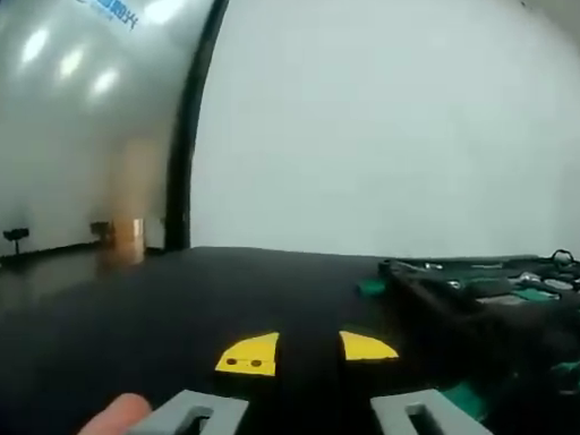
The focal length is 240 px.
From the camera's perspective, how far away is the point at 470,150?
1.831 feet

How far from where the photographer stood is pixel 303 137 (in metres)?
0.622

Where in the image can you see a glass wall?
[76, 104]

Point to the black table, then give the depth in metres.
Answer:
(223,297), 0.198 metres

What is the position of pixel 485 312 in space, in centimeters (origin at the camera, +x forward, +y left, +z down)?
(12.6, -14.7, 7.1)

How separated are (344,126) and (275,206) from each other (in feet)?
0.946

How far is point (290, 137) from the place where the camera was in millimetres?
626

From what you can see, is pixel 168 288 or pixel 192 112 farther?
pixel 192 112

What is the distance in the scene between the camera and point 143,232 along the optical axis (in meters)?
0.523

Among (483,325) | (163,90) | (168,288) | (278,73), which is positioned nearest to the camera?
(483,325)

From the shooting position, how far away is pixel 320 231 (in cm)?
62.5

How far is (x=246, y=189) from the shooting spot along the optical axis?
64.5 centimetres

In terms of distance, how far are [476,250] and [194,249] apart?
2.697 ft

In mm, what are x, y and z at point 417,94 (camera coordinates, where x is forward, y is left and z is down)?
(576, -372, -375)

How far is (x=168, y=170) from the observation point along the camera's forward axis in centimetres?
61.0

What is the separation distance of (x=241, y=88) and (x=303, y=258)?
0.523 meters

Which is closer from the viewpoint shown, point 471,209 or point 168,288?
point 168,288

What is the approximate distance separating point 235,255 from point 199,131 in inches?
16.09

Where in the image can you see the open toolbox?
(511,292)

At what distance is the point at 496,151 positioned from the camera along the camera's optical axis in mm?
542
